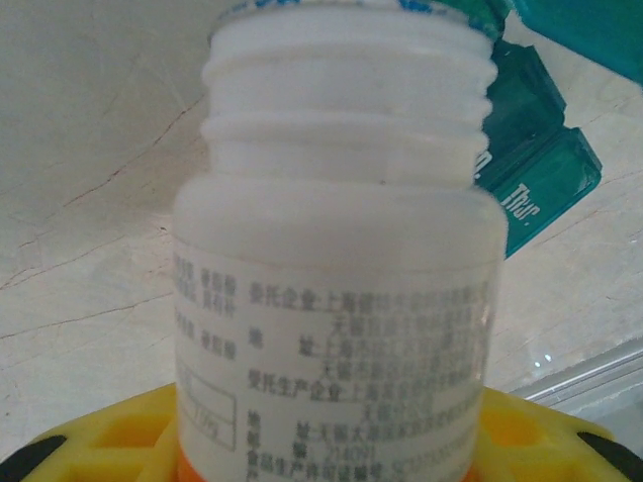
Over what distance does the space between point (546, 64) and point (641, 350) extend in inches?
10.92

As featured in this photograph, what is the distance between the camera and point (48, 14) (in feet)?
0.228

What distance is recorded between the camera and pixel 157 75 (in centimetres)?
8.1

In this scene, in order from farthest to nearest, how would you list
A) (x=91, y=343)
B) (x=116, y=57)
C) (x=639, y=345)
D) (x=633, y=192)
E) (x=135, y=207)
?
1. (x=639, y=345)
2. (x=633, y=192)
3. (x=91, y=343)
4. (x=135, y=207)
5. (x=116, y=57)

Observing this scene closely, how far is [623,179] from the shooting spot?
145 mm

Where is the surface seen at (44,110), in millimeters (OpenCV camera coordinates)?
(-57, -27, 80)

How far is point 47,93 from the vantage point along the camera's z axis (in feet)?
0.254

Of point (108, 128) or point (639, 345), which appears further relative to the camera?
point (639, 345)

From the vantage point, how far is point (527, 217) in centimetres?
10.7

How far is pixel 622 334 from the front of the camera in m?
0.254

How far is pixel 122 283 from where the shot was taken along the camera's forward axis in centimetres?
11.6

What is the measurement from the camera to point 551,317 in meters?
0.209

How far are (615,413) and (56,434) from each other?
0.451 m

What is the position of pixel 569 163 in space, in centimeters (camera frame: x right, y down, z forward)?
(6.1, -1.9, 9.8)

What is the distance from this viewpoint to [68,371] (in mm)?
136

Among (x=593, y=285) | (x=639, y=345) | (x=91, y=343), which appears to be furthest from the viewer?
(x=639, y=345)

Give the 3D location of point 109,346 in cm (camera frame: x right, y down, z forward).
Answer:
(-7.2, 3.6, 13.3)

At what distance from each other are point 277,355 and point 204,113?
62 millimetres

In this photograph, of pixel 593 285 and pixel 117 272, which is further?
pixel 593 285

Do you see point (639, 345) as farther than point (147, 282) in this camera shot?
Yes

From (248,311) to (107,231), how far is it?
0.071m
